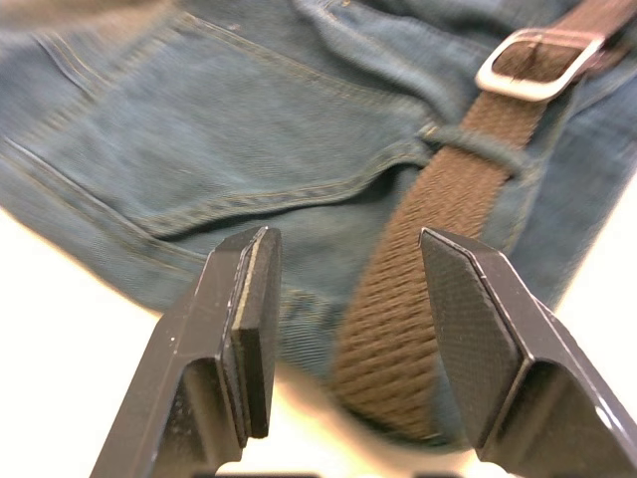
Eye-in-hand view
Q: Roughly how much farther back than the point at column 505, row 322 is the point at column 586, row 128 in centimetres? Digits only.
A: 11.0
Q: If you measured from the camera, how much farther would the point at column 84, row 185 be than the point at column 128, row 321 in centimetres? Digits only.
A: 3.0
Q: What's the depth to the point at column 182, row 155 in centimetres? Digits only.
A: 19.4
Q: What's the camera depth reading for the point at column 548, row 38 in centimetres? Digits only.
A: 18.6
Q: How far is the point at column 155, row 256 from me, looking through this camera in centimetres? Digits only.
A: 16.3
Q: How far apart are the point at column 505, row 322 and the point at column 182, row 155 in real space, point to point in centimetres? Digits only.
A: 17.2
